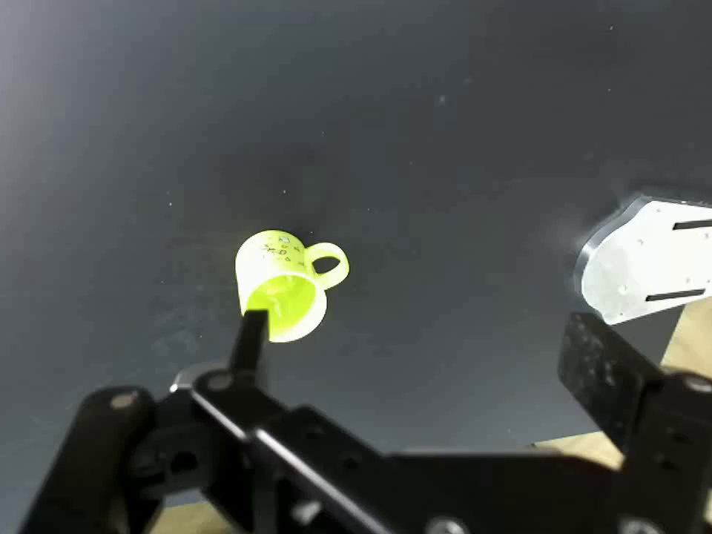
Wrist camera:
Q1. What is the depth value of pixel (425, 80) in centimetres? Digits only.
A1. 56.9

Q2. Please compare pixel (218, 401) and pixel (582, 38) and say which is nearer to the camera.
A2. pixel (218, 401)

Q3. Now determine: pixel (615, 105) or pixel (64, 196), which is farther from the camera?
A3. pixel (615, 105)

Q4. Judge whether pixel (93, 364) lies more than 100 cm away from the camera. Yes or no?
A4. no

